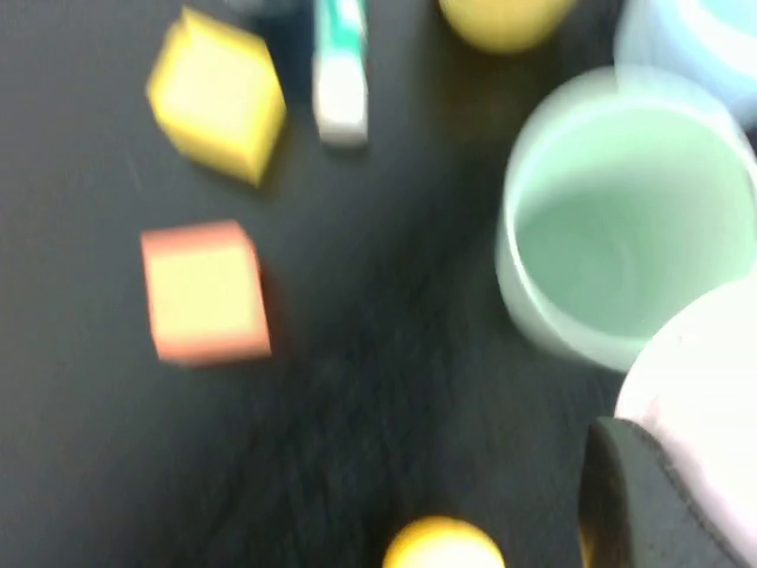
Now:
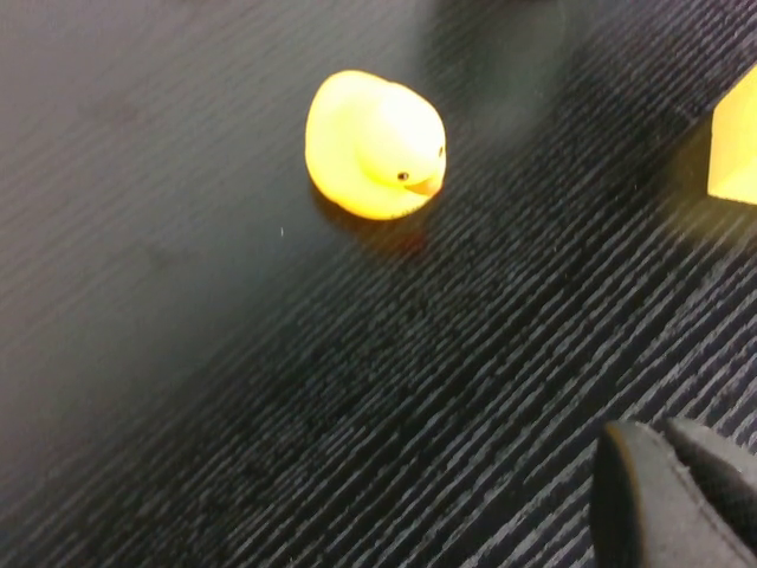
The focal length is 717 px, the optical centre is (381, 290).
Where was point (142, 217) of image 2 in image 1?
out of view
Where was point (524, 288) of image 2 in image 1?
out of view
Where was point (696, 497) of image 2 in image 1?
on the gripper
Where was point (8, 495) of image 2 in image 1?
out of view
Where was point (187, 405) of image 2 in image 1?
out of view
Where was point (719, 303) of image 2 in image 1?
out of view
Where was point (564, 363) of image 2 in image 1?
out of view
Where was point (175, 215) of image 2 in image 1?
out of view
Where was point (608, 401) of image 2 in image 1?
out of view
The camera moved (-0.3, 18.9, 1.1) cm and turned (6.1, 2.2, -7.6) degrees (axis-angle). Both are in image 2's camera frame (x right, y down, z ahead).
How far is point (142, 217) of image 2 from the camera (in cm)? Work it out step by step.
In image 1: out of view, so can't triangulate
Depth ≈ 24.2 cm
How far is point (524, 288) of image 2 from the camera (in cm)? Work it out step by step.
In image 1: out of view, so can't triangulate
Depth ≈ 24.3 cm
